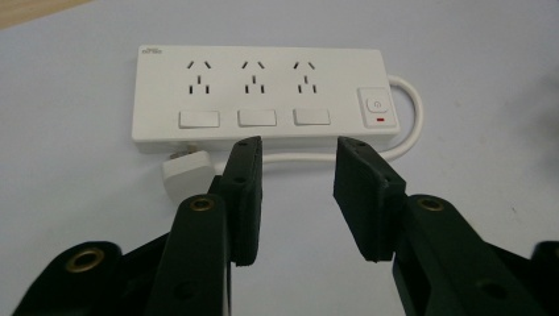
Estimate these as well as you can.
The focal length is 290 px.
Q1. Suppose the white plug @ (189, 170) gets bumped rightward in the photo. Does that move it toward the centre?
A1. Yes.

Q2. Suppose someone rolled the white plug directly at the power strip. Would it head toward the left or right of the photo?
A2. Right.

